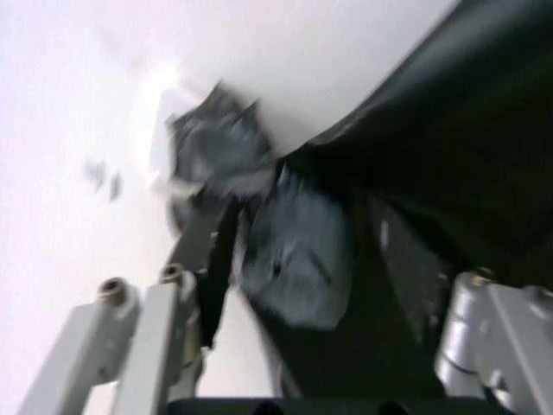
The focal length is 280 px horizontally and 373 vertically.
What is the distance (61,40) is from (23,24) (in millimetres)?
28

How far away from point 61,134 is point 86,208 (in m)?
0.045

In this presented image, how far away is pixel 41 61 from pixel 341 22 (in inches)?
7.67

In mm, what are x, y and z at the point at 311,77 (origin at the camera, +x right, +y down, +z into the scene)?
(20, -51, 144)

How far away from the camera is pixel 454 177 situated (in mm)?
136

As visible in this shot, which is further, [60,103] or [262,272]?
[60,103]

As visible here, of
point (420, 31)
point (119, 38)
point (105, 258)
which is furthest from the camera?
point (105, 258)

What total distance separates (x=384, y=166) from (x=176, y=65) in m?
0.123

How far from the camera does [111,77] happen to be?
0.176 metres

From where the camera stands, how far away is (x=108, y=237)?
0.225m

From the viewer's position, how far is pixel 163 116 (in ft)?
0.569

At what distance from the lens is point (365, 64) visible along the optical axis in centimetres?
13.5

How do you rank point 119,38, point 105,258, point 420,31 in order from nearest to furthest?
1. point 420,31
2. point 119,38
3. point 105,258

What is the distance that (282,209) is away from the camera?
134mm

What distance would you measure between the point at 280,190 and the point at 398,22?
0.078 m

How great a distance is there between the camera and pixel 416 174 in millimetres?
140

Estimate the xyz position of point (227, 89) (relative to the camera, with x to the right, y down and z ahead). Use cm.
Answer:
(-2.5, -5.0, 15.5)

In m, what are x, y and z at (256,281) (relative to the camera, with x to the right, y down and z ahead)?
(-0.008, 0.026, 0.137)

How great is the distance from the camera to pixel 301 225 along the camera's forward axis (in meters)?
0.132

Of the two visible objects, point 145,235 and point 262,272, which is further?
point 145,235

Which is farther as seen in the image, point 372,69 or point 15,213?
point 15,213

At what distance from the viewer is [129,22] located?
161 millimetres

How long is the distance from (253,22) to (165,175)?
0.312 ft
